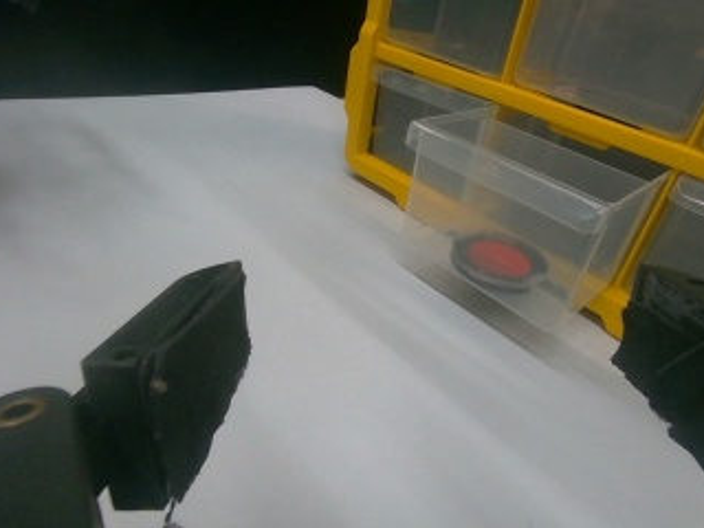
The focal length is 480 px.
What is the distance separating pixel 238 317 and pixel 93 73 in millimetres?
552

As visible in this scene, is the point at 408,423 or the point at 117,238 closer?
the point at 408,423

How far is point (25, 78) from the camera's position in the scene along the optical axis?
1.633ft

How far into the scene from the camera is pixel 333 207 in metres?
0.392

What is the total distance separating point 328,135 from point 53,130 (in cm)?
26.0

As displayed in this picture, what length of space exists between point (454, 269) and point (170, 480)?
9.16 inches

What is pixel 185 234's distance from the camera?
333mm

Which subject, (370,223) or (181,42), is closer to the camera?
(370,223)

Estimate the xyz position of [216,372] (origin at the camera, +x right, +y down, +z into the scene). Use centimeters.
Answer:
(-2.2, 1.8, 8.2)

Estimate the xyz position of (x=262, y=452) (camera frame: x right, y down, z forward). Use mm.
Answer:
(-36, 78, 201)

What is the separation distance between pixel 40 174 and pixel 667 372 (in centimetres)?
42.5

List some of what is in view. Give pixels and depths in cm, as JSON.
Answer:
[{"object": "disc", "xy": [498, 262], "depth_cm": 25.9}, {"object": "drawer", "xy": [520, 227], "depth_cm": 24.0}]

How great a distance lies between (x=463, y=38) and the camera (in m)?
0.330

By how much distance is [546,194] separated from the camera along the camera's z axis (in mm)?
215

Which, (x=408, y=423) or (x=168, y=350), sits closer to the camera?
(x=168, y=350)

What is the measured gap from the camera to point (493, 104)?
0.317 m

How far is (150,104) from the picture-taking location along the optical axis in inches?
21.38

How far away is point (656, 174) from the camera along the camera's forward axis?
10.07 inches
